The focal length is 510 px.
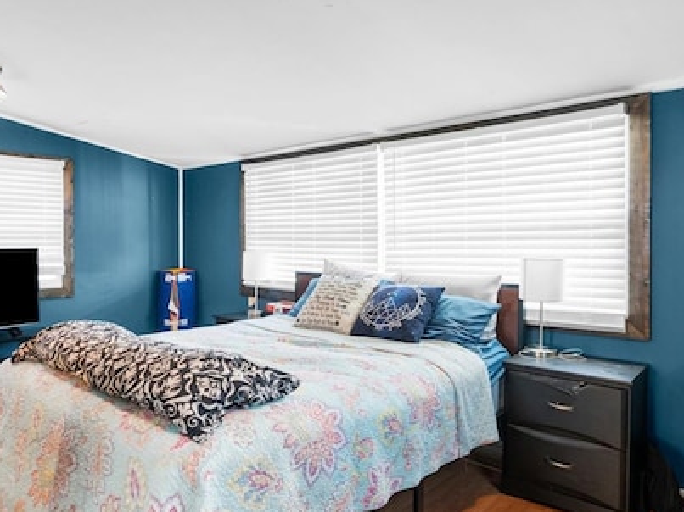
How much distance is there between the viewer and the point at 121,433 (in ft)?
4.76

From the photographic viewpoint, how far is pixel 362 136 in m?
4.03

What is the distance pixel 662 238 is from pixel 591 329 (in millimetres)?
610

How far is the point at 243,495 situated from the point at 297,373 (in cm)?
75

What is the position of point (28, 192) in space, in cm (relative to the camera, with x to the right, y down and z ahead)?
(-275, -56, 424)

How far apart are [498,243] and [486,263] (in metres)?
0.16

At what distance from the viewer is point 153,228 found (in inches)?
206

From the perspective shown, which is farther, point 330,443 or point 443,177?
point 443,177

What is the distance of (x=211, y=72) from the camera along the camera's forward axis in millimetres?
2944

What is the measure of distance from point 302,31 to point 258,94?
912mm

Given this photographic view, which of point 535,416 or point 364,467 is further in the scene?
point 535,416

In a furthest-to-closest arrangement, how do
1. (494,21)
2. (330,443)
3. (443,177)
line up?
(443,177), (494,21), (330,443)

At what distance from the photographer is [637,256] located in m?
2.85

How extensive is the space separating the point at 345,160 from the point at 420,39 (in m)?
1.85

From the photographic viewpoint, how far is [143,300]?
5.16 m

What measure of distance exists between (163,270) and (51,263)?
1.14 m

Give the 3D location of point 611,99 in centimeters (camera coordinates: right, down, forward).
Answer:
(147, -86, 292)

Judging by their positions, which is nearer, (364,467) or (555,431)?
(364,467)

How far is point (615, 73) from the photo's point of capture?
8.74 feet

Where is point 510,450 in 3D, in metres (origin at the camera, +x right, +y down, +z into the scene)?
(0.89, 1.05, 2.80)

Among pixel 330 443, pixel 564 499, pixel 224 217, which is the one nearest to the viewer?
pixel 330 443

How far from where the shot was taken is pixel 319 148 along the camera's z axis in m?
4.32

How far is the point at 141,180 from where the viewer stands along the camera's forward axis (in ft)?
16.7
